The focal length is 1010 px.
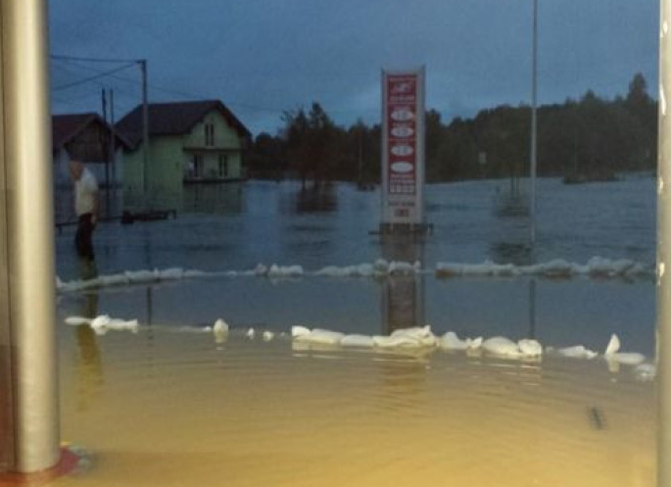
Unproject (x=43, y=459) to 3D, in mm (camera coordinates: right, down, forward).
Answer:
(-1795, 1325, 6274)

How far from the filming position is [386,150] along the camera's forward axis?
75.0ft

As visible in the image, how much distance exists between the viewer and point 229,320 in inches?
500

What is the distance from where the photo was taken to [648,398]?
27.3 ft

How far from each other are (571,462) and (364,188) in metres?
32.6

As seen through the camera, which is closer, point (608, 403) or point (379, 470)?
point (379, 470)

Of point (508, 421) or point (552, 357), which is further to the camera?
point (552, 357)

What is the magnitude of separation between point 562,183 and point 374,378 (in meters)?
27.3

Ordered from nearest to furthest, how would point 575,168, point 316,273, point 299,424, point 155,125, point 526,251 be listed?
point 299,424
point 316,273
point 526,251
point 575,168
point 155,125

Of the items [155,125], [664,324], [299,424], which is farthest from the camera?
[155,125]

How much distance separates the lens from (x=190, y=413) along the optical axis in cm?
790

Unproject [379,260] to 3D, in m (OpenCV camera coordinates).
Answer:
(0.85, 0.32, 19.42)

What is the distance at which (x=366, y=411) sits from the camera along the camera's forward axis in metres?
7.91

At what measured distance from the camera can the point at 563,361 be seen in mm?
9836

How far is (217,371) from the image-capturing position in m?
9.52

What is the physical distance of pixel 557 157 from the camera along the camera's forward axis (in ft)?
118

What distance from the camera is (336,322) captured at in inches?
491

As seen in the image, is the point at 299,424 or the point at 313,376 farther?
the point at 313,376

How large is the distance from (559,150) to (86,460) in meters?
31.7

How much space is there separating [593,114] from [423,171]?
16785 mm

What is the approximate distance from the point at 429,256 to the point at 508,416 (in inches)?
535

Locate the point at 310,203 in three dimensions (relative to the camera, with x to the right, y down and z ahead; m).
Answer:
(-1.01, -1.60, 40.16)

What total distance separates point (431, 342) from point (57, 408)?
5.15 meters
